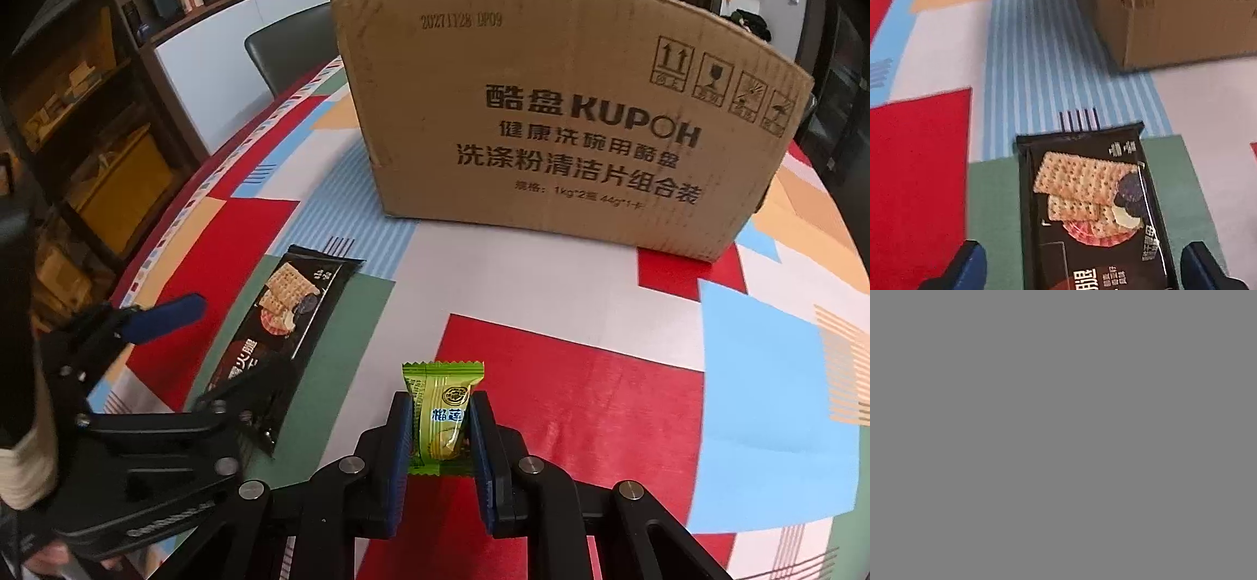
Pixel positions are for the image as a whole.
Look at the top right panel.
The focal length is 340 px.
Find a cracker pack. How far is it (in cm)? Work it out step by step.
Position in the image: (1106, 269)
Endpoints: (1024, 275), (1171, 256)
Span in the image = √((1171 - 1024)² + (275 - 256)²) = 148 px
True span ≈ 5.7 cm
Distance = focal length · true span / span in the image = 340 · 5.7 / 148 = 13.1 cm
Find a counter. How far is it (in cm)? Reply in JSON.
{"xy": [894, 170], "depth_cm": 16.4}
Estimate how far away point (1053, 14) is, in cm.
23.7
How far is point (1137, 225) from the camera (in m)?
0.129
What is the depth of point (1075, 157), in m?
0.148
